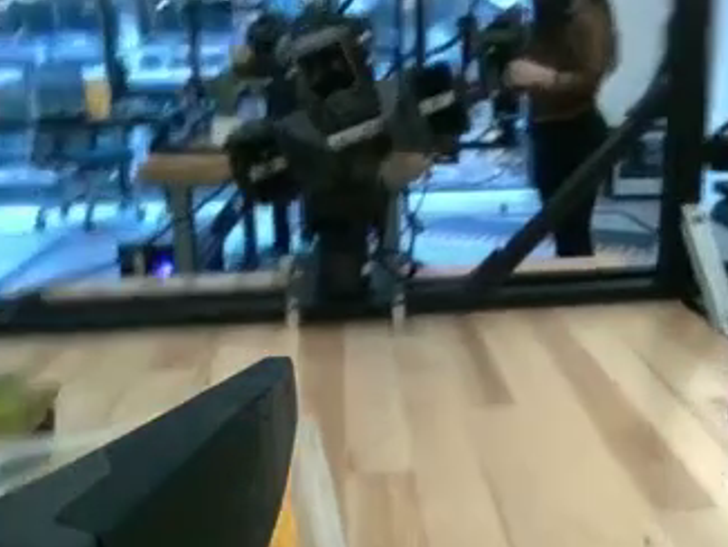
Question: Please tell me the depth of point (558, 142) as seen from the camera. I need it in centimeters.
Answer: 232.4 centimeters

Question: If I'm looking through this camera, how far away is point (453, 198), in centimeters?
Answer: 400.1 centimeters

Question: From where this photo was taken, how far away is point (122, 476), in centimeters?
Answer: 7.2 centimeters

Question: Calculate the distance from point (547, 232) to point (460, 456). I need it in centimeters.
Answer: 34.7 centimeters

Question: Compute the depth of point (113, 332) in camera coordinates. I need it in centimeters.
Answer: 76.0 centimeters

